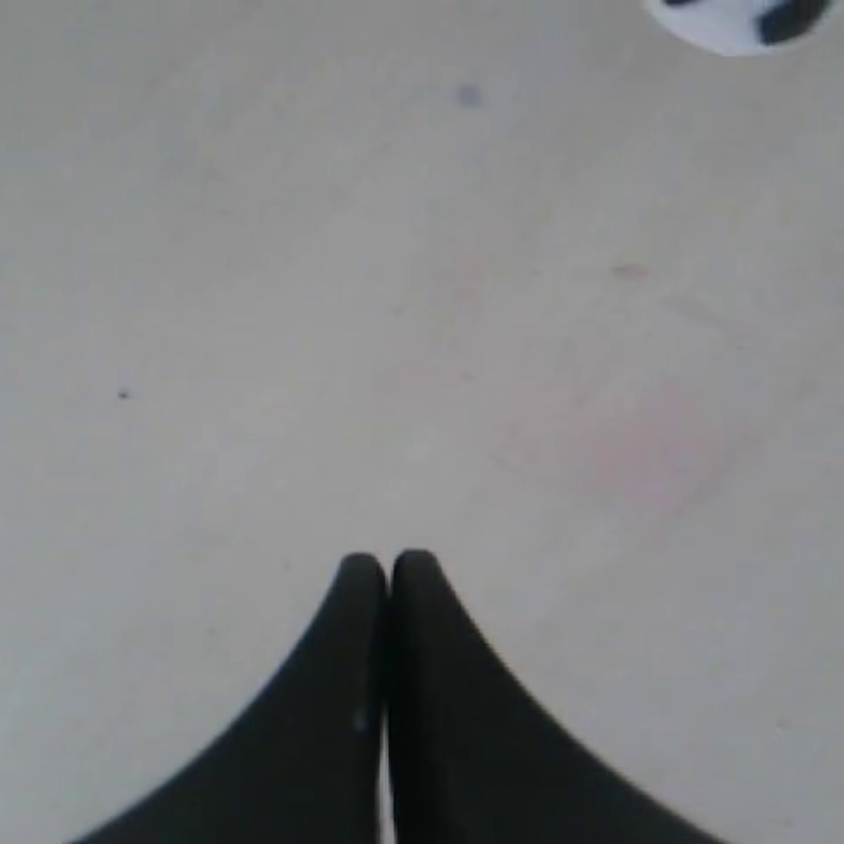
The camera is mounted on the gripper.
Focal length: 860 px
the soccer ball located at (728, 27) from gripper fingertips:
97 millimeters
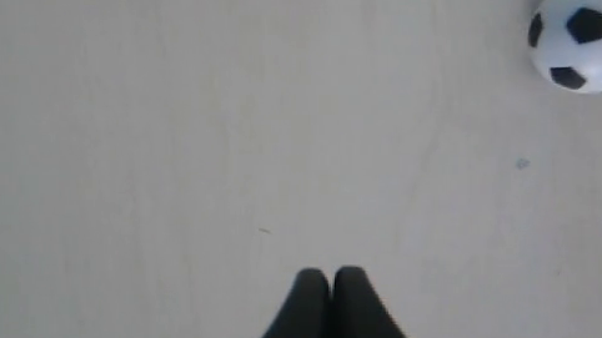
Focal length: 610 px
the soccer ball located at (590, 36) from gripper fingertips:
115 millimeters
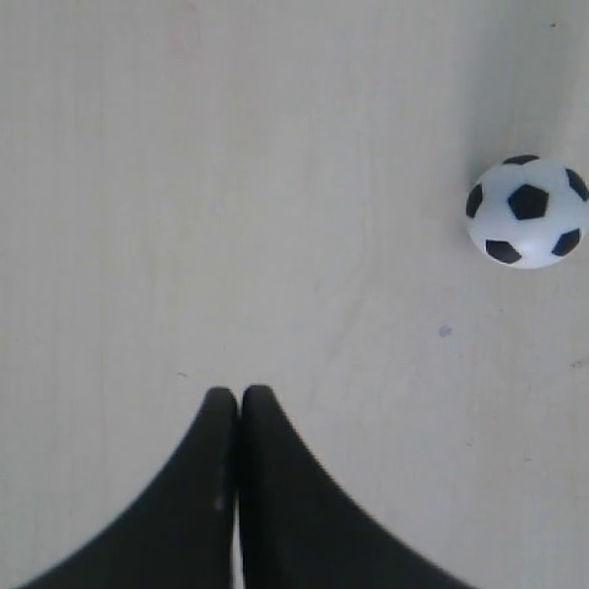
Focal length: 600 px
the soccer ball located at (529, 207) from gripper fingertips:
113 millimeters
